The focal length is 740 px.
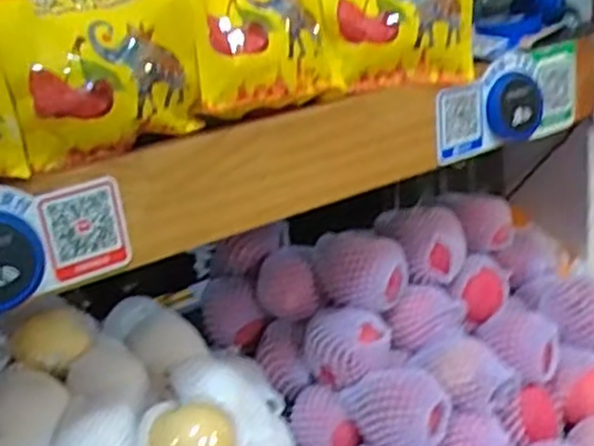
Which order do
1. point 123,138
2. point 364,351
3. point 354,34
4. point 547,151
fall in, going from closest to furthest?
point 123,138 → point 354,34 → point 364,351 → point 547,151

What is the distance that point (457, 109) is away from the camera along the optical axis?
78.7 cm

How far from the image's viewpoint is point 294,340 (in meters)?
0.880

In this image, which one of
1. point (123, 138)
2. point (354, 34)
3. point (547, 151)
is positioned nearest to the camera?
point (123, 138)

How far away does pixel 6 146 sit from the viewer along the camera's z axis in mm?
567

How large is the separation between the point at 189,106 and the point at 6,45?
0.161 meters

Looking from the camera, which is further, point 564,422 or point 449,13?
point 564,422

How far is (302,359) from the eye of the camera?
33.82 inches

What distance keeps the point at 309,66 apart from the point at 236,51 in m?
0.077

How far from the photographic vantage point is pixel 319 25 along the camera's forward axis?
0.714 metres

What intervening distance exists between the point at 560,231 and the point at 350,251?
458mm

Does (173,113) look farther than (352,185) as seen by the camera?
No

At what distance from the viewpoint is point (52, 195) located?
59.2 cm

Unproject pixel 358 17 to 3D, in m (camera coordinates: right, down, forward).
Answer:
(0.060, -0.201, 0.717)

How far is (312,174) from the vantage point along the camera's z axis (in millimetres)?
739

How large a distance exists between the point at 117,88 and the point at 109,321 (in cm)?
39.0

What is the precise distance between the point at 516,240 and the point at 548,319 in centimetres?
20.8

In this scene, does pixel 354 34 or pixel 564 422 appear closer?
pixel 354 34

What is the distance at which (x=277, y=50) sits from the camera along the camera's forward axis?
0.674 m

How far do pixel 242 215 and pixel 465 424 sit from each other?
0.332 m

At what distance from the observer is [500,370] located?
2.674 ft

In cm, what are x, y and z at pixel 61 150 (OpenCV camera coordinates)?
(-19.0, -5.9, 59.4)

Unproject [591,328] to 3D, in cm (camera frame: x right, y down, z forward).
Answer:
(36.0, 13.0, 89.8)
